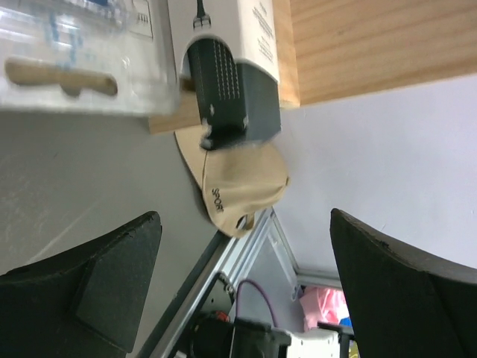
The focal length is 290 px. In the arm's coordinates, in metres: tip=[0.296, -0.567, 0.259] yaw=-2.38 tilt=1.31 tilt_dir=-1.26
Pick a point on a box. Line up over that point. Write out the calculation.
Box: pixel (224, 40)
Going straight down, the gripper lands at: (38, 225)
Offset right in the image ~ -0.044 m (measured parallel to the ground, though from here the point appears right of the landing spot)
Offset up in the image ~ 0.067 m
Image right, in the arm's axes = (cos(yaw), sin(yaw)) = (cos(-2.38), sin(-2.38)) = (-0.724, -0.690)
Image up, in the arm's axes = (-sin(yaw), cos(yaw)) = (0.690, -0.724)
Move = offset right * image right + offset up * image up = -0.044 * (-0.724, -0.690) + 0.067 * (0.690, -0.724) = (0.078, -0.018) m
Goal = tip + move = (0.296, -0.567) + (0.078, -0.018) = (0.374, -0.585) m
Distance to move = sqrt(0.078**2 + (-0.018)**2) = 0.080 m
Lined up already (within 0.02 m)? 0.080 >= 0.02, so no
